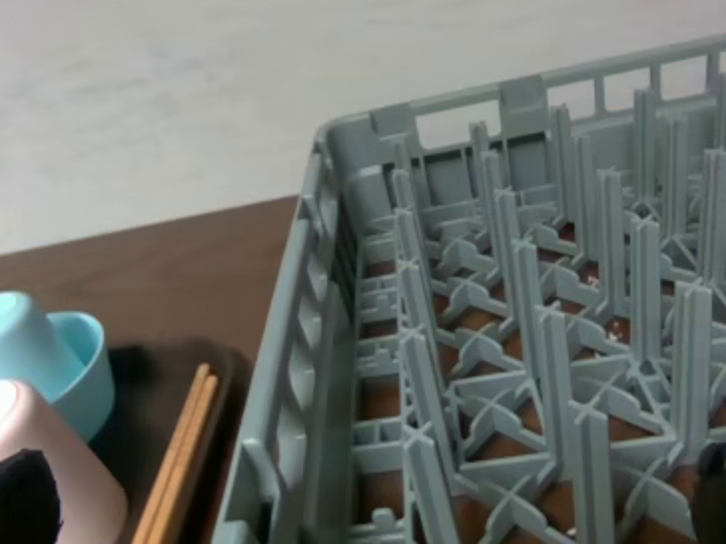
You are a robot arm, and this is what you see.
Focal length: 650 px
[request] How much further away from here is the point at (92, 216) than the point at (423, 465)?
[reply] About 0.411 m.
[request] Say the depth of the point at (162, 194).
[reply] About 0.629 m.
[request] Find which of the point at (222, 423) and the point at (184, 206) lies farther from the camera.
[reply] The point at (184, 206).
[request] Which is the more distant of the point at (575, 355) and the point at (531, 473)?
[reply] The point at (575, 355).
